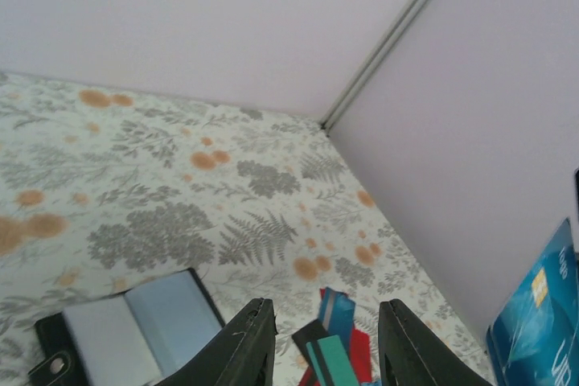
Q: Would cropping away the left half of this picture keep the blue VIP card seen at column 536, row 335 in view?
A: yes
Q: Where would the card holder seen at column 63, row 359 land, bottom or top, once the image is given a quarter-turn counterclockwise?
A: bottom
